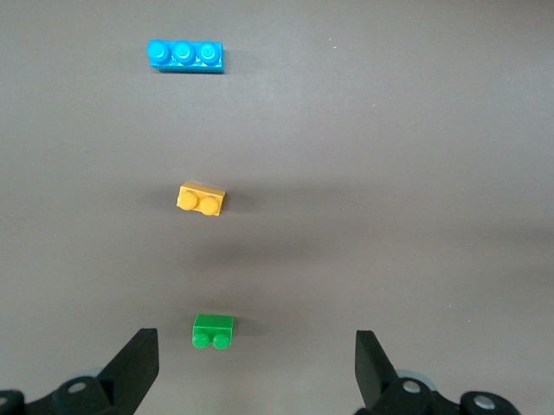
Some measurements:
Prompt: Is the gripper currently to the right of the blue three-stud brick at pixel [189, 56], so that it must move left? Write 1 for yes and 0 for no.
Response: 1

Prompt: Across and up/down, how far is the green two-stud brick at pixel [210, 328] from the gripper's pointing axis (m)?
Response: 0.101 metres left, 0.160 metres down

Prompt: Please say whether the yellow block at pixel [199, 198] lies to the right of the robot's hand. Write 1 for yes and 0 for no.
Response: 0

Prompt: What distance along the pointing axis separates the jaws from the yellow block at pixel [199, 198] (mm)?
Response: Approximately 325 millimetres

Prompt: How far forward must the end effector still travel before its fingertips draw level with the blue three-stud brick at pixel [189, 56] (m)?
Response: Approximately 0.294 metres

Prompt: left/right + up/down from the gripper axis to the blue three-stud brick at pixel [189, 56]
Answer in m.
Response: 0.108 metres left, 0.240 metres up

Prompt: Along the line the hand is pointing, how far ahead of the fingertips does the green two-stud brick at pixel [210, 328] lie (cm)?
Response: Approximately 36.1 centimetres

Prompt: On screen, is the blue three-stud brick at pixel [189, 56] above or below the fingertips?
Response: Above

